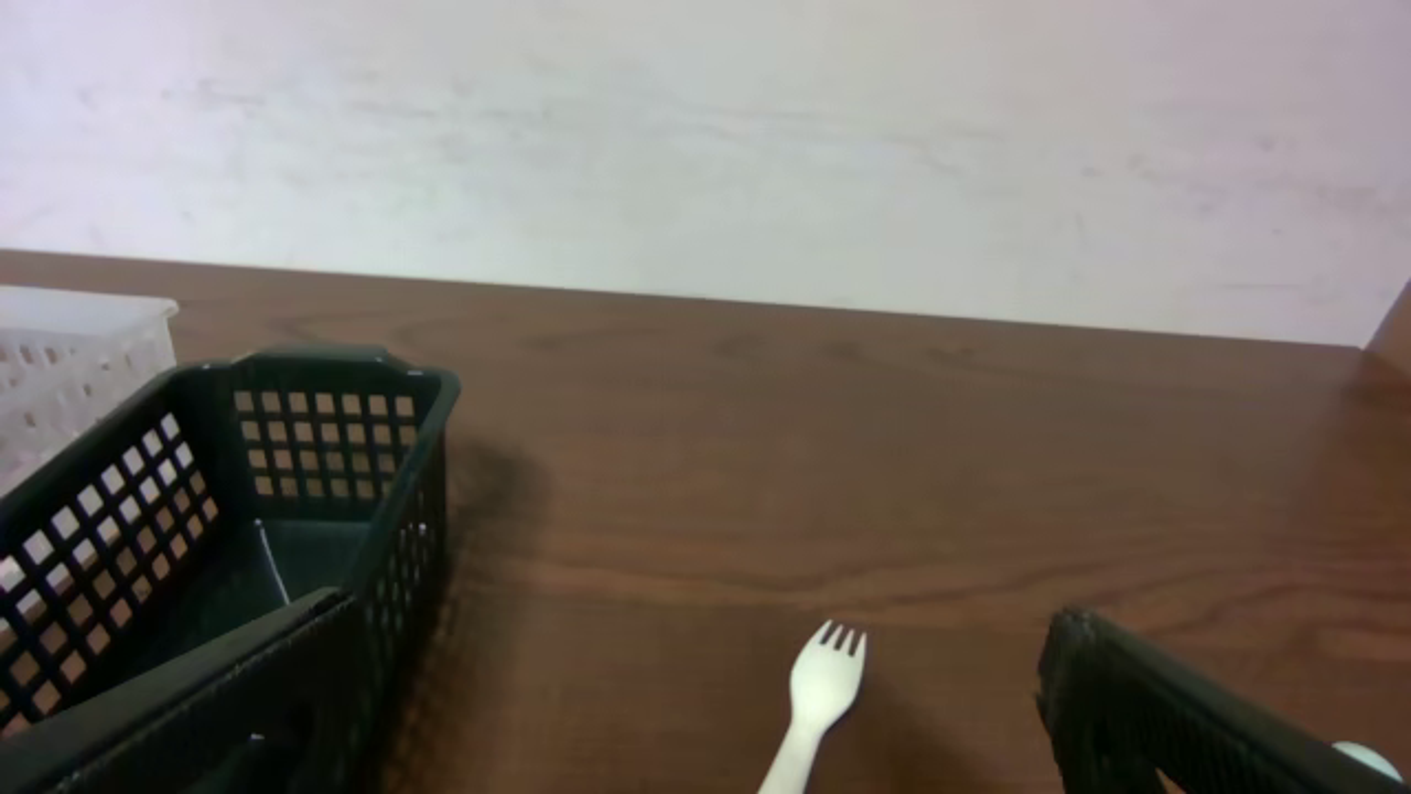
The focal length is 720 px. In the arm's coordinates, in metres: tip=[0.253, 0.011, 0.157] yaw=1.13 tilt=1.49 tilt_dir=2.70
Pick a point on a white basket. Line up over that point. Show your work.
White basket: at (84, 342)
Going straight down, the gripper lands: below the image
Offset right in the image: about -0.315 m
Offset up in the image: about 0.262 m
Image right, in the arm's axes = (cos(yaw), sin(yaw)) = (cos(1.13), sin(1.13)) = (0.427, 0.904)
Image up, in the arm's axes = (-sin(yaw), cos(yaw)) = (-0.904, 0.427)
Move = offset right * image right + offset up * image up = -0.315 * (0.427, 0.904) + 0.262 * (-0.904, 0.427) = (-0.371, -0.173) m
Target = tip + move = (0.253, 0.011) + (-0.371, -0.173) = (-0.118, -0.162) m
Length of the move = sqrt((-0.371)^2 + (-0.173)^2) = 0.409 m
Lined up before moving (within 0.02 m)? 0.409 >= 0.02, so no
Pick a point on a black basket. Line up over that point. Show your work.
Black basket: at (223, 539)
Going straight down, the gripper lands: below the image
Offset right in the image: about -0.222 m
Offset up in the image: about 0.188 m
Image right, in the arm's axes = (cos(yaw), sin(yaw)) = (cos(1.13), sin(1.13)) = (0.427, 0.904)
Image up, in the arm's axes = (-sin(yaw), cos(yaw)) = (-0.904, 0.427)
Move = offset right * image right + offset up * image up = -0.222 * (0.427, 0.904) + 0.188 * (-0.904, 0.427) = (-0.265, -0.120) m
Target = tip + move = (0.253, 0.011) + (-0.265, -0.120) = (-0.012, -0.109) m
Length of the move = sqrt((-0.265)^2 + (-0.120)^2) = 0.291 m
Lined up before moving (within 0.02 m)? 0.291 >= 0.02, so no
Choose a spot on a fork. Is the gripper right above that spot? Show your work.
Fork: at (825, 676)
Going straight down, the gripper lands: below the image
Offset right in the image: about 0.050 m
Offset up in the image: about 0.132 m
Image right, in the arm's axes = (cos(yaw), sin(yaw)) = (cos(1.13), sin(1.13)) = (0.427, 0.904)
Image up, in the arm's axes = (-sin(yaw), cos(yaw)) = (-0.904, 0.427)
Move = offset right * image right + offset up * image up = 0.050 * (0.427, 0.904) + 0.132 * (-0.904, 0.427) = (-0.098, 0.102) m
Target = tip + move = (0.253, 0.011) + (-0.098, 0.102) = (0.155, 0.113) m
Length of the move = sqrt((-0.098)^2 + 0.102^2) = 0.141 m
Lined up (within 0.02 m)? 0.141 >= 0.02, so no
